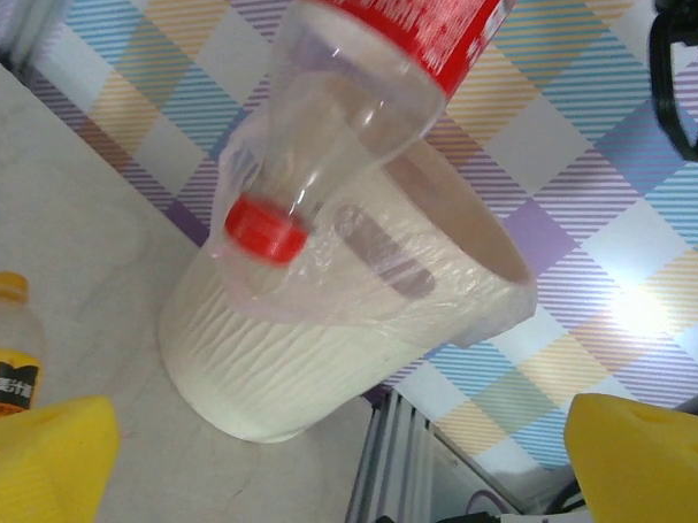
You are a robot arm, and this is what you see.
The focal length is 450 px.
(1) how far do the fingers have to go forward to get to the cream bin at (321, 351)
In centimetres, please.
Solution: About 22.4 centimetres, forward only.
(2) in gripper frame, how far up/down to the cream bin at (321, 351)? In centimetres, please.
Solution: The gripper should go 16.2 centimetres down.
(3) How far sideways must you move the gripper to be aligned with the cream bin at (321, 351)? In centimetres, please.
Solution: From here, 1.3 centimetres to the left.
